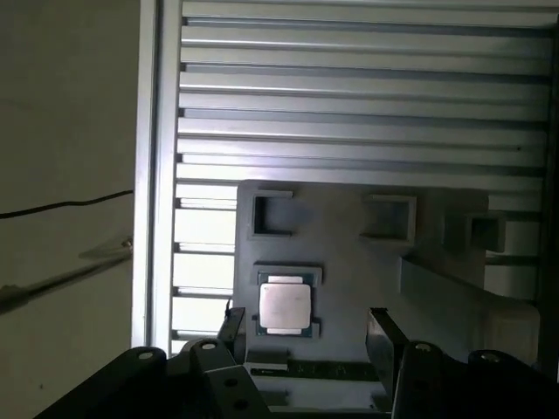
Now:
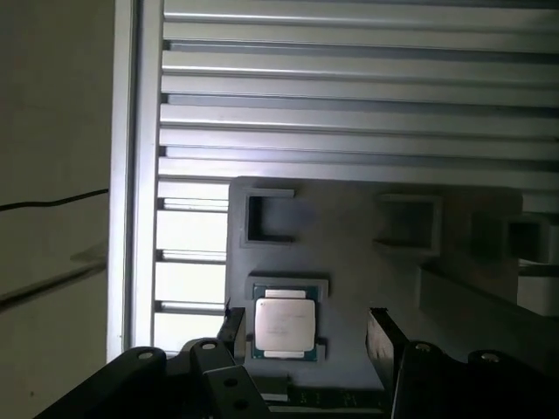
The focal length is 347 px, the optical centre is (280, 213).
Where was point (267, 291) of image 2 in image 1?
[270, 278]
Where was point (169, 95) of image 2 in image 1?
[185, 110]
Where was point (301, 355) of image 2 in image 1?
[299, 332]
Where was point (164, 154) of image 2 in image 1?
[181, 161]
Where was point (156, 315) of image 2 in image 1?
[174, 299]
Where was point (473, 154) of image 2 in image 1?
[447, 160]
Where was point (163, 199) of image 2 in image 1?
[180, 199]
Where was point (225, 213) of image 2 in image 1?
[234, 211]
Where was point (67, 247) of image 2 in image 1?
[76, 245]
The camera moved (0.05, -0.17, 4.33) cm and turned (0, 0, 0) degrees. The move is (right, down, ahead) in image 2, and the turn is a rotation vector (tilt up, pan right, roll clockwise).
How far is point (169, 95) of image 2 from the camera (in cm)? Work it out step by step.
Match in image 1: (185, 110)
Lens distortion: small
Corrected for the turn = (185, 110) rotated by (0, 0, 0) degrees = (185, 110)
Shift in x = 185 - 169 = 16 px
Pixels from centre = 185 - 280 = -95 px
Depth = (focal length · move right - pixels from centre · move ahead) / shift = (347 · 0.05 - (-95) · 4.33) / 16 = (17.35 - (-411.35)) / 16 = 428.7 / 16 = 26.8 cm
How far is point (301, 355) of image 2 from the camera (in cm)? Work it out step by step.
Match in image 1: (299, 332)
Lens distortion: small
Corrected for the turn = (299, 332) rotated by (0, 0, 0) degrees = (299, 332)
Shift in y = 332 - 355 = -23 px
Pixels from centre = 332 - 213 = 119 px
Depth = (focal length · move down - pixels from centre · move ahead) / shift = (347 · (-0.17) - 119 · 4.33) / (-23) = (-58.99 - 515.27) / (-23) = -574.26 / (-23) = 25.0 cm
